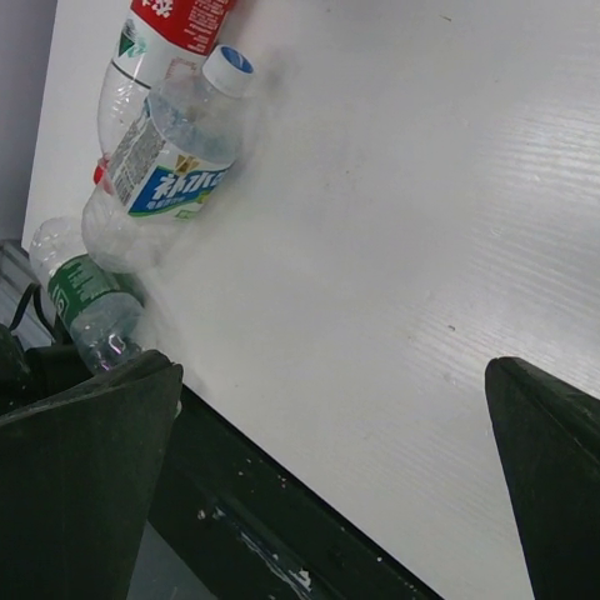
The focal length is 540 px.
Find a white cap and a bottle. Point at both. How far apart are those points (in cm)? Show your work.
White cap: at (228, 68), depth ≈ 34.5 cm
Bottle: at (176, 153), depth ≈ 36.0 cm
Gap in the image plane ≈ 6.3 cm
Depth gap = 36.0 - 34.5 = 1.5 cm
Total distance = sqrt(gap in the image plane^2 + depth gap^2) = sqrt(6.3^2 + 1.5^2) = 6.5 cm
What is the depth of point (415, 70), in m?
0.308
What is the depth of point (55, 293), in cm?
46.5
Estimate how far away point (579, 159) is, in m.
0.253
